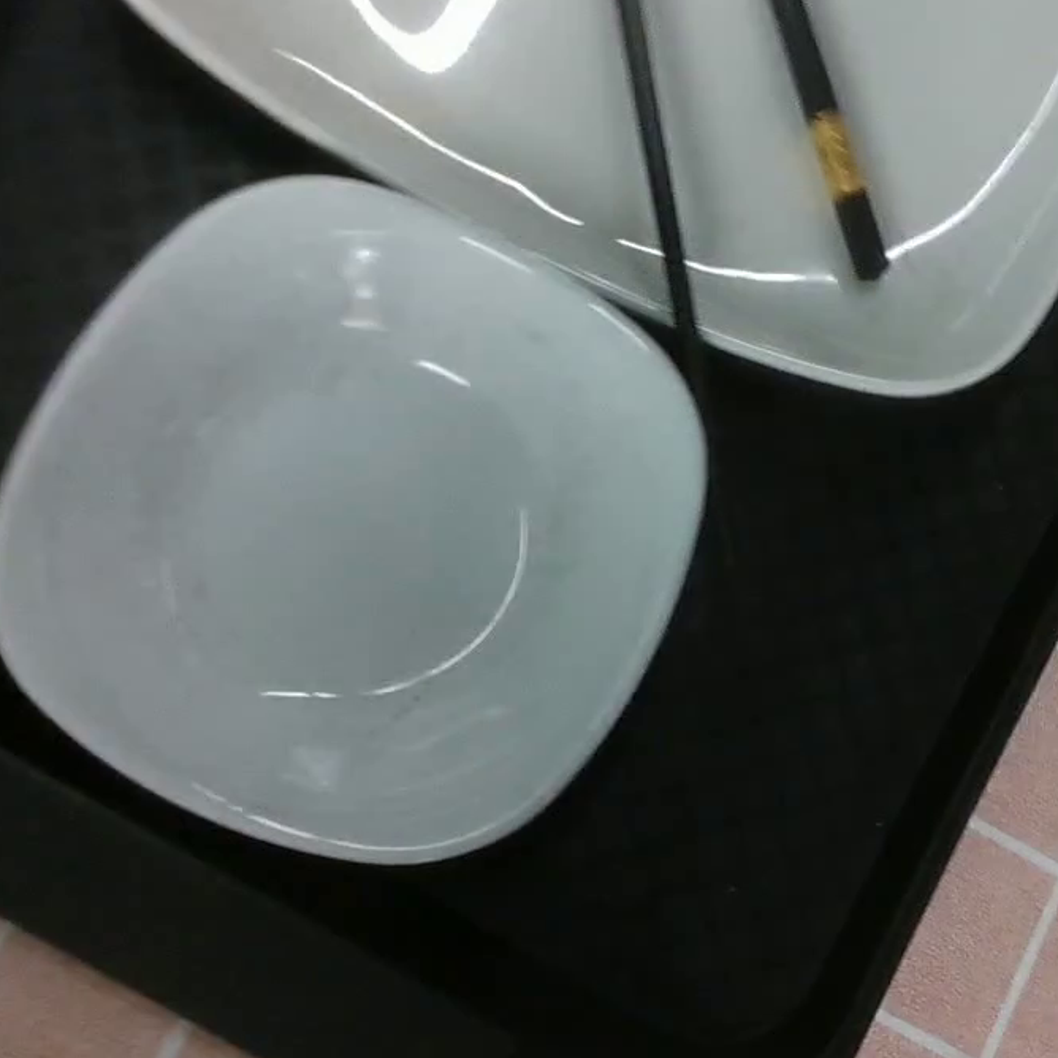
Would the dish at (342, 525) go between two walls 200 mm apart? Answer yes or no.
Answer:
Yes.
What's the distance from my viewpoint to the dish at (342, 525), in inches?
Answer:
The camera sees the dish at (342, 525) at a depth of 12.1 in.
